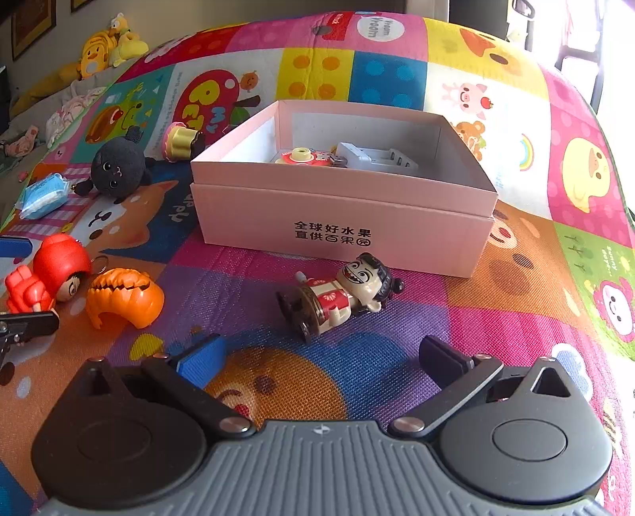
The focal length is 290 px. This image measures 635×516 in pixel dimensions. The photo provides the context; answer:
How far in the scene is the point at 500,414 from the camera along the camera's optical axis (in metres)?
0.052

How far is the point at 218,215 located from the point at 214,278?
4.4 cm

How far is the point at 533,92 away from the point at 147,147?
23.36 inches

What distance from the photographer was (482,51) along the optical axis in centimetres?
30.3

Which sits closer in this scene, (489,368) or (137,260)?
(489,368)

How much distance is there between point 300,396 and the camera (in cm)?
13.4

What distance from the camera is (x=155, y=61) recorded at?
1.277ft

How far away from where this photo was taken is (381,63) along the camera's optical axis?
0.323m

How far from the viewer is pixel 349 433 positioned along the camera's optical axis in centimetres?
5.4

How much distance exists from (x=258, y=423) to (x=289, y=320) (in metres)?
0.058

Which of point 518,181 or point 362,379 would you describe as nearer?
point 362,379

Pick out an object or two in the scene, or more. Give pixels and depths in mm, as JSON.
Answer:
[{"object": "wind-up doll", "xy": [341, 296], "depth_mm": 151}]

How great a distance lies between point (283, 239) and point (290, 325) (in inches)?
2.54

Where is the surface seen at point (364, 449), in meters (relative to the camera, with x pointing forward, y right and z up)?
(0.049, 0.009, -0.035)

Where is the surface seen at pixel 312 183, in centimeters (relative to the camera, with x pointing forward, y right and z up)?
(16.7, -0.5, 4.8)

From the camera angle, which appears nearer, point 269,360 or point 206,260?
point 269,360

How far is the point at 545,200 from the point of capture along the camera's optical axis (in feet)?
1.038

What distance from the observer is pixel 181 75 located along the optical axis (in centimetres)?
36.9
